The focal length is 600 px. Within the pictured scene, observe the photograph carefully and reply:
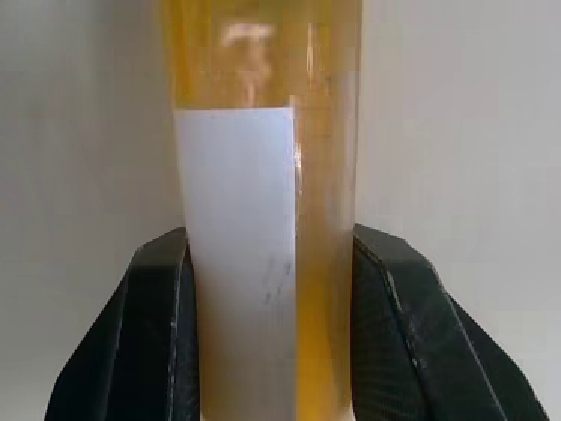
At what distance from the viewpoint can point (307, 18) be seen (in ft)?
0.236

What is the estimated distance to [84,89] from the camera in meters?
0.096

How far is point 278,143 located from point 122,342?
3.0 centimetres

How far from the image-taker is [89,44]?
0.094m

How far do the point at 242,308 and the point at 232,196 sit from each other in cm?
1.5

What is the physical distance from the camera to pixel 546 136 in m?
0.107

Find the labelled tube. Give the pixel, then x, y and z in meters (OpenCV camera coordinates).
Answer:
(256,86), at (-0.003, -0.015, 0.073)

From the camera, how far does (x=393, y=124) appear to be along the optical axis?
0.103m

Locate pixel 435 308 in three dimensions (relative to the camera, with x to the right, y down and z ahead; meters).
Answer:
(0.018, 0.011, 0.072)

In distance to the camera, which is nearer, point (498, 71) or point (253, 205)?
point (253, 205)

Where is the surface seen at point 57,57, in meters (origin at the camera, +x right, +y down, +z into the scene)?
(-0.037, -0.025, 0.094)

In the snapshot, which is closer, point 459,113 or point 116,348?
point 116,348

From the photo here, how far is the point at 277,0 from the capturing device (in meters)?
0.071

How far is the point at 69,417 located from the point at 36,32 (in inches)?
2.49

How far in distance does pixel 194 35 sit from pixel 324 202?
0.027 metres

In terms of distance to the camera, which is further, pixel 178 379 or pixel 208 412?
pixel 208 412

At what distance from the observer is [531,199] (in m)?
0.110

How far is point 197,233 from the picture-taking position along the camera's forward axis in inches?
3.14
